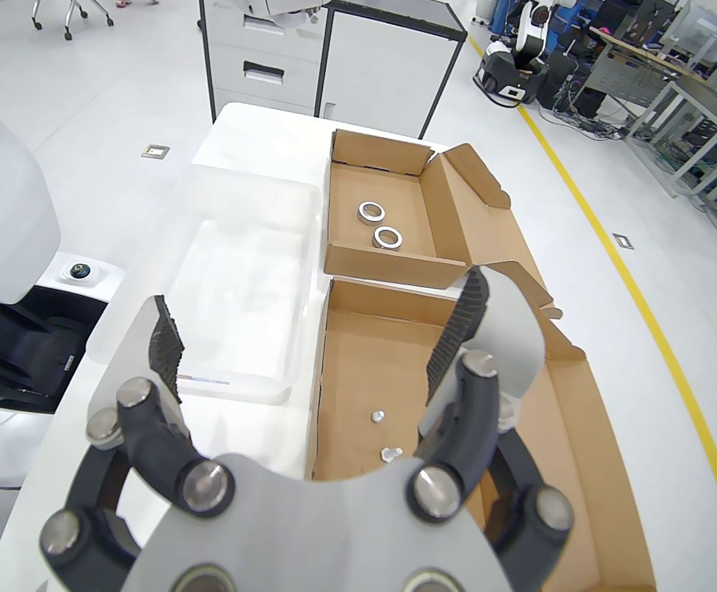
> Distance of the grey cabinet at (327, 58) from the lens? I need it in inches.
33.3 in
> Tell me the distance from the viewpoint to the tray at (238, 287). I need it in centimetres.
42.4 cm
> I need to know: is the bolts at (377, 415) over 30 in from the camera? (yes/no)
no
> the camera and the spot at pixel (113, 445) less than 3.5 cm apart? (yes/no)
no
